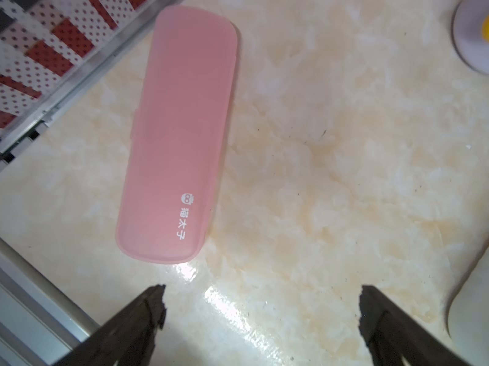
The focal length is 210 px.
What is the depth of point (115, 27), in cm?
23.8
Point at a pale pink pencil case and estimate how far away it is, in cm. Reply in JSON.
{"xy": [180, 116], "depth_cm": 18.2}
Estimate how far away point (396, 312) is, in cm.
7.6
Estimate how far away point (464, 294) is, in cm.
21.7
